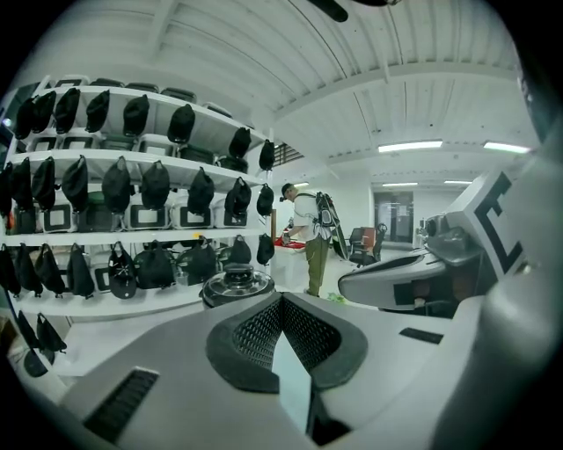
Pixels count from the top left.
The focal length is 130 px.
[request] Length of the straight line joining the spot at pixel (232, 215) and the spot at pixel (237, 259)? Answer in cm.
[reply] around 29.7cm
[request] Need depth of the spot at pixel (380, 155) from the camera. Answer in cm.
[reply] around 241.1cm
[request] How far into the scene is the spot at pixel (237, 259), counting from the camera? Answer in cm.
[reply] around 85.6cm
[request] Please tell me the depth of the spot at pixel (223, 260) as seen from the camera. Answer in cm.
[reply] around 100.8cm
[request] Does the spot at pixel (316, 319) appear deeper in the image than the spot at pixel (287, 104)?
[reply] no
